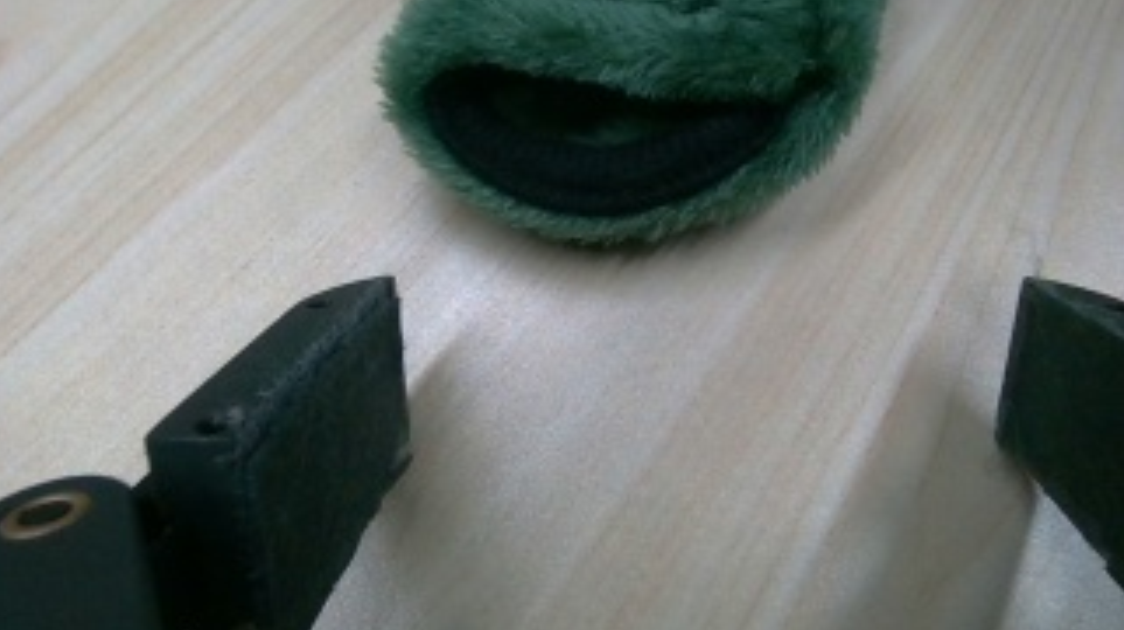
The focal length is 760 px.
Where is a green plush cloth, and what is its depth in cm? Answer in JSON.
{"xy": [628, 54], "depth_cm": 9.7}
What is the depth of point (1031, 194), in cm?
11.8
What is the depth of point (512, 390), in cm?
10.6
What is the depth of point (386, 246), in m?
0.12
